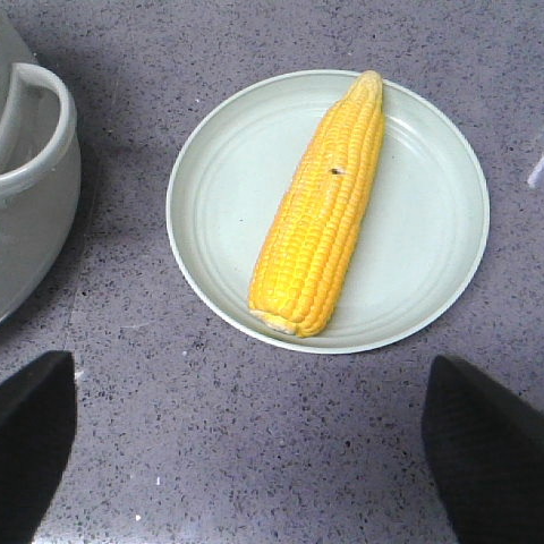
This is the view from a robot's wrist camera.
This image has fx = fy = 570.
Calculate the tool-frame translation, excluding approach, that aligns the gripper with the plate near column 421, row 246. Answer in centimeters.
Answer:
Right by 10.4 cm and down by 5.0 cm.
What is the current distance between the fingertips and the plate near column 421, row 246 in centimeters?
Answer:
Roughly 25.5 cm.
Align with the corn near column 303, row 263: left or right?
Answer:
Right.
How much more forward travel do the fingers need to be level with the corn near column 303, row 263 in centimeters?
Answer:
Roughly 18.5 cm.
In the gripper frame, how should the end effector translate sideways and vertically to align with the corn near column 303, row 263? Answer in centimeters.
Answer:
Right by 2.7 cm and down by 4.4 cm.
